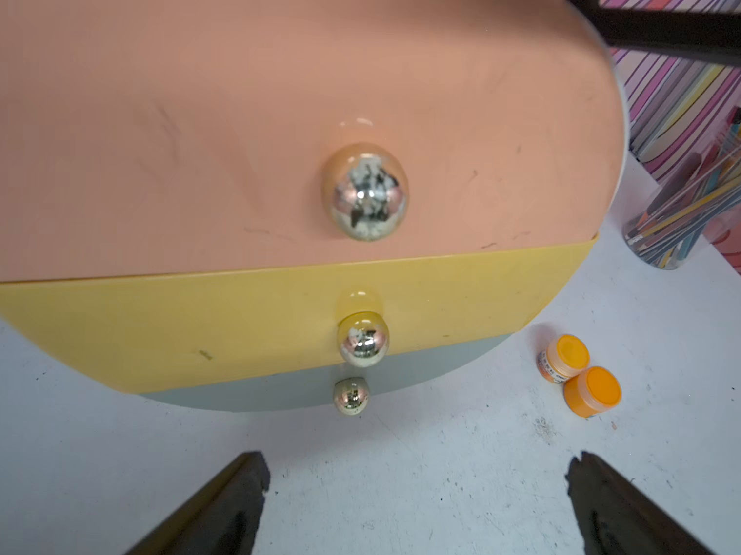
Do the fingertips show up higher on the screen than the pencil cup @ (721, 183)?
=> Nope.
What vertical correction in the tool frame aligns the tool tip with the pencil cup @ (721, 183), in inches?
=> up by 1.0
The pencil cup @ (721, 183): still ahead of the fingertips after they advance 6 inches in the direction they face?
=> Yep.
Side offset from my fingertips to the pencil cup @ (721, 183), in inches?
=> right by 12.5
